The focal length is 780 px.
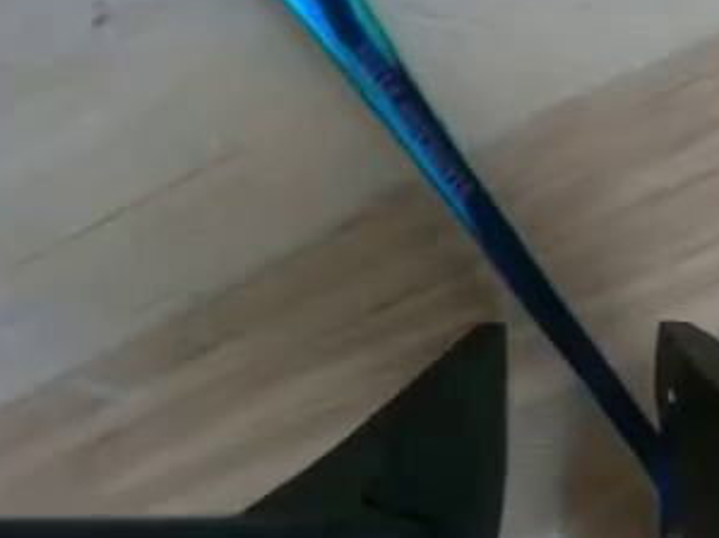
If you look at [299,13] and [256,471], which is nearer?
[299,13]

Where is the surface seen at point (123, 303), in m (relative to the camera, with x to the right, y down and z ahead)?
(-0.030, 0.004, 0.111)

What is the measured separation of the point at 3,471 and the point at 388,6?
0.080m

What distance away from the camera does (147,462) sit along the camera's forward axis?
117mm

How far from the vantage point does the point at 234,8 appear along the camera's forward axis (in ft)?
0.338

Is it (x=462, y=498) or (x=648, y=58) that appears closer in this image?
(x=462, y=498)

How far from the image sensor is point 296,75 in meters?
0.106

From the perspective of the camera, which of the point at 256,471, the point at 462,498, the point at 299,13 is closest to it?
the point at 462,498

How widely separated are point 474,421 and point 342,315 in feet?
0.127

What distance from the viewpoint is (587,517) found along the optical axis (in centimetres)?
12.6

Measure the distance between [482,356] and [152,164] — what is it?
0.050 meters

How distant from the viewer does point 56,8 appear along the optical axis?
0.102 meters

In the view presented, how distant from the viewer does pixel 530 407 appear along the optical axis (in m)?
0.121

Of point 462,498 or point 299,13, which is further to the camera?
point 299,13

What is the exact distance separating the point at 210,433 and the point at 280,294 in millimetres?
22

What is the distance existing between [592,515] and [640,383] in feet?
0.077

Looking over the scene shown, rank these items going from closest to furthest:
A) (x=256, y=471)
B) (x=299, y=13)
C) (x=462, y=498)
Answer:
(x=462, y=498), (x=299, y=13), (x=256, y=471)

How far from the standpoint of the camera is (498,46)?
0.107 metres

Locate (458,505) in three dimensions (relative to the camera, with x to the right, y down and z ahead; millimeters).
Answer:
(9, 20, 68)

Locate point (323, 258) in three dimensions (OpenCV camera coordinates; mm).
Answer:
(-5, -2, 112)

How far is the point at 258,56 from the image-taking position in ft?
0.344

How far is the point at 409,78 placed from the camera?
10.2cm
